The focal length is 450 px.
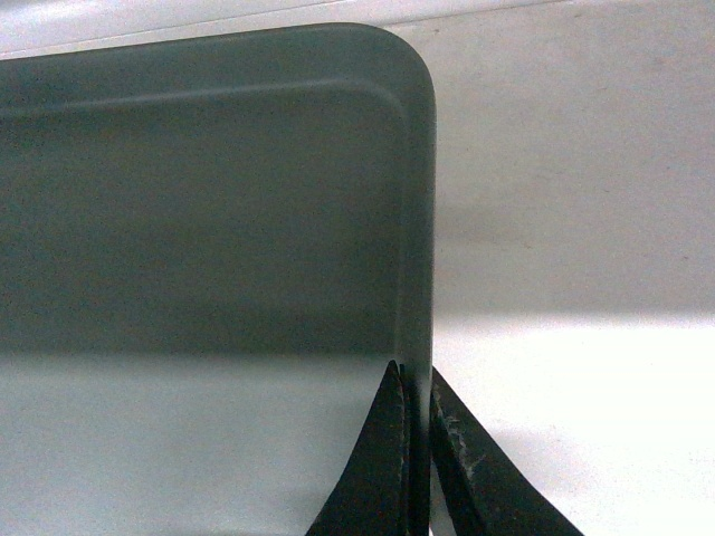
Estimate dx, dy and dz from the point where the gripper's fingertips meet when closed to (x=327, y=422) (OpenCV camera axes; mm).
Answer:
(-18, 11, 2)

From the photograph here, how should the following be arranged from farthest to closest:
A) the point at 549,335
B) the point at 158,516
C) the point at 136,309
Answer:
the point at 549,335 > the point at 136,309 > the point at 158,516

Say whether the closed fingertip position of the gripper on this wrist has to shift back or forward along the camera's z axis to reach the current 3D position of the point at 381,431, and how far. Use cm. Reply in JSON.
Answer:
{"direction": "back", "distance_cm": 2.5}

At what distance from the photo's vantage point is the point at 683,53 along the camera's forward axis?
24.1 cm

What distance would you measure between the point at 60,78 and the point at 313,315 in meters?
0.13

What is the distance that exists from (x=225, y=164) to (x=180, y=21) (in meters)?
0.24

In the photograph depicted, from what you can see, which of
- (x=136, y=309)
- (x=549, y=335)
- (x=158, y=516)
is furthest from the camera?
(x=549, y=335)

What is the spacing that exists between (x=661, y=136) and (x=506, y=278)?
0.11m

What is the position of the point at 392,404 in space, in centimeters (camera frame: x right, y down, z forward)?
(0.5, 2.4, 8.3)

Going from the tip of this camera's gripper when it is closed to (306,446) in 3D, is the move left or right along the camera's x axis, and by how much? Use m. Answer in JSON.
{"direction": "left", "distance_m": 0.022}

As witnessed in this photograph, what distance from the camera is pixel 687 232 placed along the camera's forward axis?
0.19m

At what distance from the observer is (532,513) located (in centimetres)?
6.3

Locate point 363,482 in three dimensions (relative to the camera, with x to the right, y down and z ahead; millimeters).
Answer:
(0, 31, 67)

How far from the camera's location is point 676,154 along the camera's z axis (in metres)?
0.21

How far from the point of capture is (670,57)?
0.24 metres

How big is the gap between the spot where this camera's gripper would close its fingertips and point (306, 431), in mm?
26

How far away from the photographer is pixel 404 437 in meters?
0.08

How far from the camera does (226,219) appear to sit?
0.13 m

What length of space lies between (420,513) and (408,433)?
0.064ft

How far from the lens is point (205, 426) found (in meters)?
0.11

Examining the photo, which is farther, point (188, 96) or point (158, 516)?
point (188, 96)

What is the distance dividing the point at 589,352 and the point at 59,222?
0.638ft

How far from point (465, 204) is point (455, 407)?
0.15 metres

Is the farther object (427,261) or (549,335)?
(549,335)

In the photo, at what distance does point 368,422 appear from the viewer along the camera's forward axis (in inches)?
3.11

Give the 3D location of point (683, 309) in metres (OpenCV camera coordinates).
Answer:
(0.125, 0.013, 0.176)

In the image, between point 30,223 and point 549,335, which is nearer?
point 30,223
